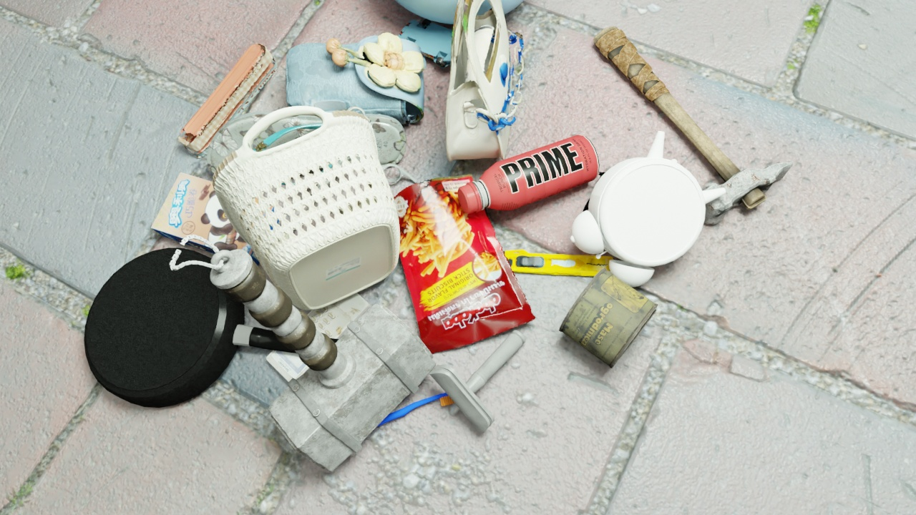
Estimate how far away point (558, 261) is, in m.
0.807
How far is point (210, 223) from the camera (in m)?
0.857
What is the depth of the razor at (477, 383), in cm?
76.4
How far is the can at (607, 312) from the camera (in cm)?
74.7
